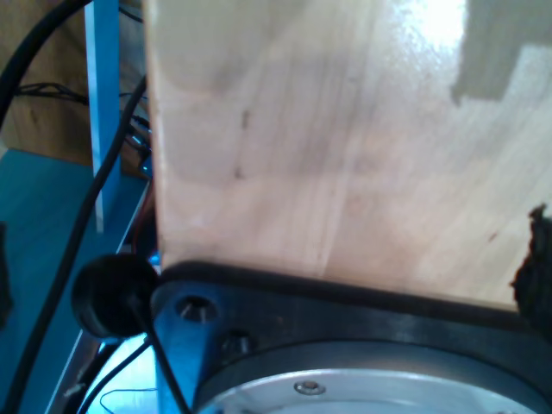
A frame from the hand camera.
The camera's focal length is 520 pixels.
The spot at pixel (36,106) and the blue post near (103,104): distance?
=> 212 mm
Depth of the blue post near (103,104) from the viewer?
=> 870 mm
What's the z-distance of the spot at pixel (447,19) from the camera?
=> 88 mm
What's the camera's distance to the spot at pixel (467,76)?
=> 94 mm
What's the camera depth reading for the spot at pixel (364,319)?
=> 133 mm
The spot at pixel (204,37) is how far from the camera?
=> 94 mm
